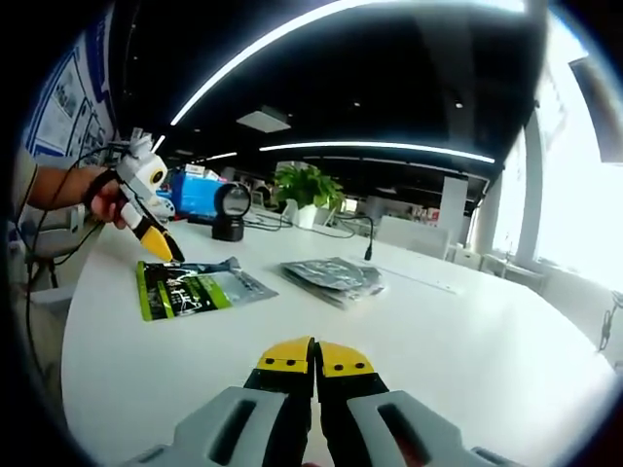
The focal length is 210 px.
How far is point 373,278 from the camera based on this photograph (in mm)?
336

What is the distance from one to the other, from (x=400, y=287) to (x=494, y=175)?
5.331m

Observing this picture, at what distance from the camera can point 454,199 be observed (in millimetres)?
4427

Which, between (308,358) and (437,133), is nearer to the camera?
(308,358)

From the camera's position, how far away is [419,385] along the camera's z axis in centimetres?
11.3

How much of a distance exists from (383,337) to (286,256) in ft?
0.927

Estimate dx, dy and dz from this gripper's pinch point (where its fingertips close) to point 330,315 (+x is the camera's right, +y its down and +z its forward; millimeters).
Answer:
(-3, 29, 90)

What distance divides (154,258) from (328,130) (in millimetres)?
4582

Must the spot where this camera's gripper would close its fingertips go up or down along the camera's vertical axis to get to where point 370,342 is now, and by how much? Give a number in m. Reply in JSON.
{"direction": "down", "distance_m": 0.042}

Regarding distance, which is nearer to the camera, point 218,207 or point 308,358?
point 308,358

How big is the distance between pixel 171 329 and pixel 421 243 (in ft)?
3.744

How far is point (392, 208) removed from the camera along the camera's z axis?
5.227 metres

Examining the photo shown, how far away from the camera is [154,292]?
0.152m

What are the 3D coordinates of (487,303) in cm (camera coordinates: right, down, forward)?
(35.4, 13.7, 32.5)

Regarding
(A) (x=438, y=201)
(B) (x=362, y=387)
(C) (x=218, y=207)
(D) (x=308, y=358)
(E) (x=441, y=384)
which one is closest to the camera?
(B) (x=362, y=387)

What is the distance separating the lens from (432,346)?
0.171 meters

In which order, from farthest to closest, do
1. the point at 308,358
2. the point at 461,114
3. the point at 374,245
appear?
the point at 461,114 > the point at 374,245 > the point at 308,358

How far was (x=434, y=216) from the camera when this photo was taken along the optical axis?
193.82 inches

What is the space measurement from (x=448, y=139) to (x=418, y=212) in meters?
2.391

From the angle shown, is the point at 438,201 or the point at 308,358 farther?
the point at 438,201

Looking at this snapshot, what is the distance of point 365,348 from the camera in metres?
0.162

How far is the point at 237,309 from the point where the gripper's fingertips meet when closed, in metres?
0.110

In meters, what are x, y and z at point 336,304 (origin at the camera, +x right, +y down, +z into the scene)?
(0.016, 0.080, 0.249)

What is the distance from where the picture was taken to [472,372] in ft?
0.393

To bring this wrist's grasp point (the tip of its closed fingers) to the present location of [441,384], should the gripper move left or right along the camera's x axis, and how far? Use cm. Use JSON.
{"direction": "right", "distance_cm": 8.1}

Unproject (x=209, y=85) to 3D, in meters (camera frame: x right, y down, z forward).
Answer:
(-1.823, -2.488, 2.225)

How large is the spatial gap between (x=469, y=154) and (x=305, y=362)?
4359mm
